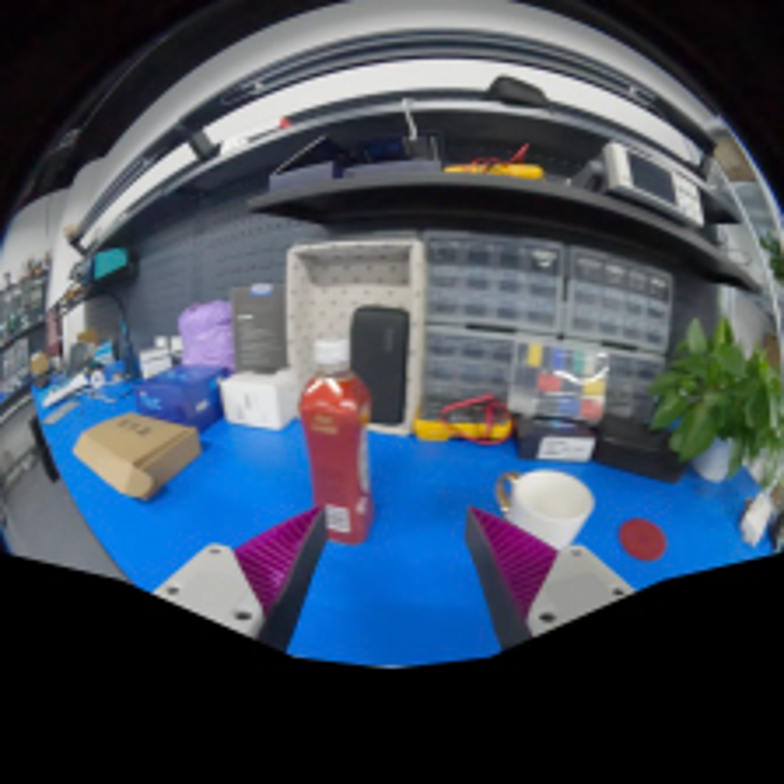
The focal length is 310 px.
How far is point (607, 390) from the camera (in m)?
0.53
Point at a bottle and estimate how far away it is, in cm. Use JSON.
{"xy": [337, 404], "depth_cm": 25.6}
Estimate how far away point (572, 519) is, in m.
0.23
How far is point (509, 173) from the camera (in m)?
0.38
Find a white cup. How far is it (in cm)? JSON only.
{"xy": [554, 509], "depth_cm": 30.0}
